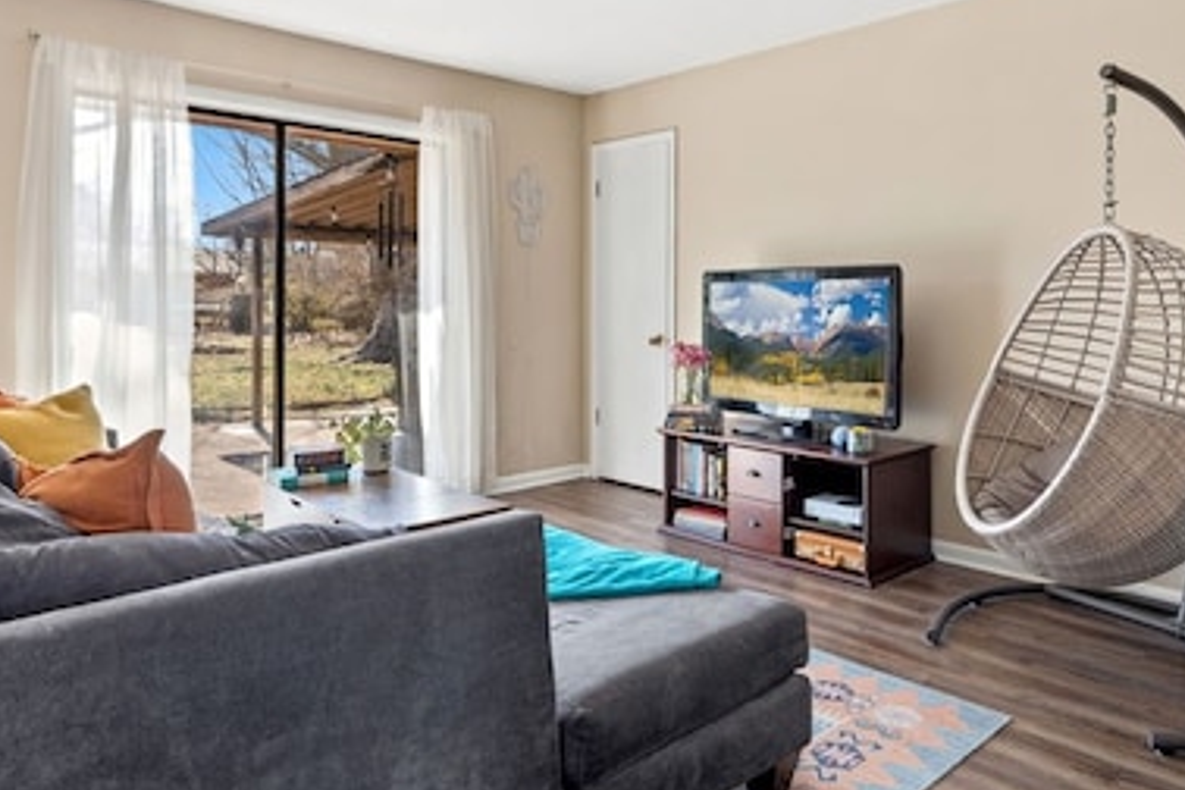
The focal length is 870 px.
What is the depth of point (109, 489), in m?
1.48
